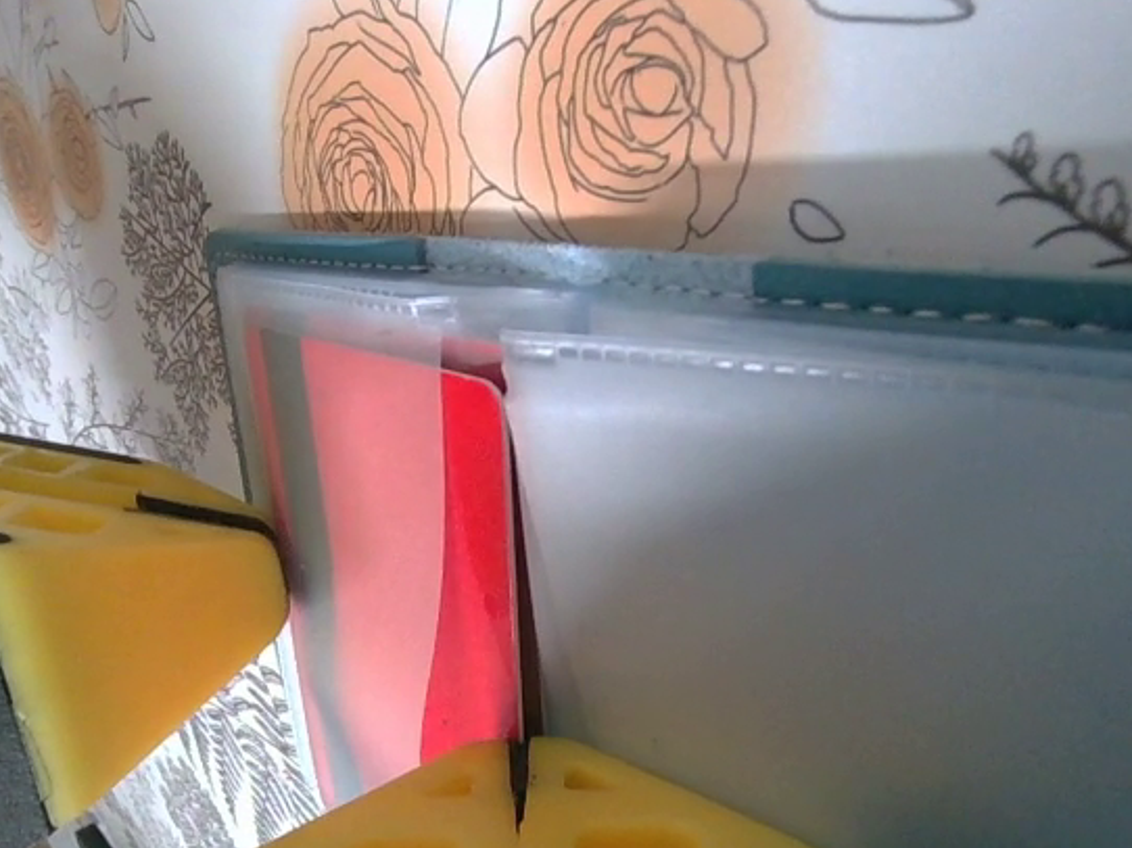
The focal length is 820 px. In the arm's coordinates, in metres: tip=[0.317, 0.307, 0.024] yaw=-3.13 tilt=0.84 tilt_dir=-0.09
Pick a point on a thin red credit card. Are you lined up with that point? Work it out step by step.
Thin red credit card: pixel (470, 575)
Where the gripper would land if lowered vertically: (584, 736)
Gap right in the image ≈ -0.006 m
Gap up in the image ≈ 0.024 m
Image right, in the arm's axes = (cos(yaw), sin(yaw)) = (cos(-3.13), sin(-3.13)) = (-1.000, -0.012)
Image up, in the arm's axes = (-sin(yaw), cos(yaw)) = (0.012, -1.000)
Move = gap right × image right + gap up × image up = -0.006 × (-1.000, -0.012) + 0.024 × (0.012, -1.000) = (0.006, -0.024) m
New position = tip + move = (0.317, 0.307) + (0.006, -0.024) = (0.323, 0.283) m
Length of the move = √(0.006² + (-0.024)²) = 0.025 m
Lined up (within 0.02 m)? 0.025 ≥ 0.02, so no
